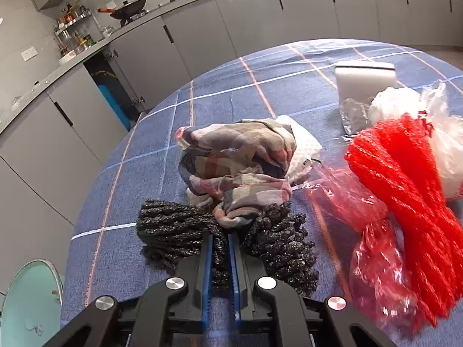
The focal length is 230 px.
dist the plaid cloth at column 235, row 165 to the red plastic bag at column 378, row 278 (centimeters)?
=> Looks like 9.8 cm.
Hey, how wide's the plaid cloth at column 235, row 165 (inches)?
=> That'd be about 2.7 in.
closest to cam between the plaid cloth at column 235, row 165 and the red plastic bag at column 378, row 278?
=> I'd say the red plastic bag.
